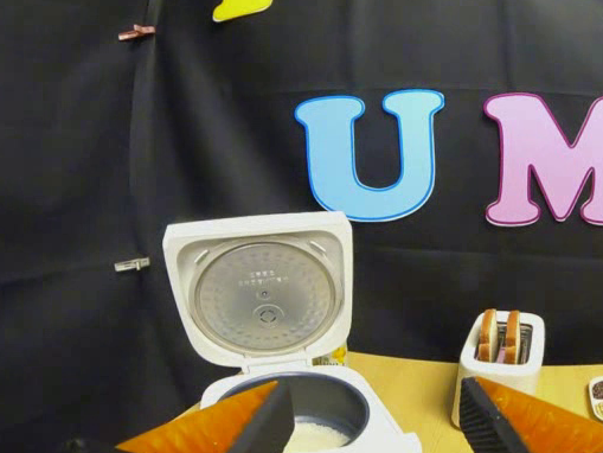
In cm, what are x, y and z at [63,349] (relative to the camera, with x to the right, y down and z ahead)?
(-65.1, 36.8, 81.9)

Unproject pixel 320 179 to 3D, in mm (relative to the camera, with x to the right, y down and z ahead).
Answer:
(41, -118, 838)

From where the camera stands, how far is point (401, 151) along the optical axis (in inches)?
29.87

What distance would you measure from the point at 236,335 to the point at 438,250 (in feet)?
1.540

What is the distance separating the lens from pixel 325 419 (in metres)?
0.520

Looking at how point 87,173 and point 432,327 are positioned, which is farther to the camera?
point 87,173

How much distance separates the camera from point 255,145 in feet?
2.922

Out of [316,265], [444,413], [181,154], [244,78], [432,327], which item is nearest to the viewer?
[316,265]

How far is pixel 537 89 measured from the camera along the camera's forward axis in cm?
61.6

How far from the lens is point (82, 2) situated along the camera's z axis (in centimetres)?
76.8

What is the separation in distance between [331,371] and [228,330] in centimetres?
16.8

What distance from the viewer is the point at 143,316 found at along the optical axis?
1.051 m

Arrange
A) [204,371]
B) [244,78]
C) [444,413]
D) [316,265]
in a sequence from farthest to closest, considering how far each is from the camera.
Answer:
[204,371] → [244,78] → [444,413] → [316,265]

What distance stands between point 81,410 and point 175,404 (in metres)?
0.350

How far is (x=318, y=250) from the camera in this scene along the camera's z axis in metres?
0.483

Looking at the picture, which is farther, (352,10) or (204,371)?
(204,371)

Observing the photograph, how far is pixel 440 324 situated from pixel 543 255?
0.944 ft

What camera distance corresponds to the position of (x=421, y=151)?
74.3cm

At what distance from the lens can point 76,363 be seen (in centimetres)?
84.7

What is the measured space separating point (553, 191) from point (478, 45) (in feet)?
1.277

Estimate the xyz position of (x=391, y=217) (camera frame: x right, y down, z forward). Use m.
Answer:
(0.191, -0.021, 0.790)

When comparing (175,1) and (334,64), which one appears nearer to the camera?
(334,64)

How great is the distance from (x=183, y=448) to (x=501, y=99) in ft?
2.634
